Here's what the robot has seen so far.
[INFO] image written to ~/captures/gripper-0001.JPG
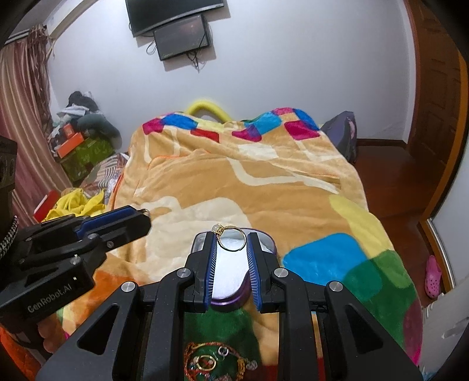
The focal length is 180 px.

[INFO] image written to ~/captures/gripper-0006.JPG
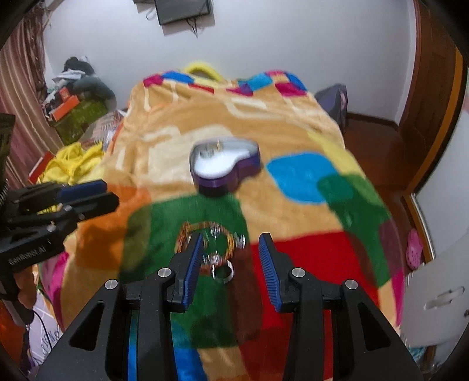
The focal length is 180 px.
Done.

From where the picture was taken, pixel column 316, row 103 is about 54.3 centimeters away.
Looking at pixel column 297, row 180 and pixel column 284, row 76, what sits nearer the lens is pixel column 297, row 180.
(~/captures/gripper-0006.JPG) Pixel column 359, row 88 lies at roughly 110.1 centimeters from the camera.
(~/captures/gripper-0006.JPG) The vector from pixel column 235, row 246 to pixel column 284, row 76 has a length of 72.4 centimeters.
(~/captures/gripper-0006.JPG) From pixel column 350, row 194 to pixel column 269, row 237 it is 16.5 centimeters.
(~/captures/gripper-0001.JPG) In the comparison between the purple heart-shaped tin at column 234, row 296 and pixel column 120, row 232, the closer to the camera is pixel column 120, row 232.
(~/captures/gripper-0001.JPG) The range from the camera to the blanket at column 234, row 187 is 30.5 centimeters.
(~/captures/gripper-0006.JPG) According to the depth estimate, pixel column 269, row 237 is 11.0 centimeters from the camera.
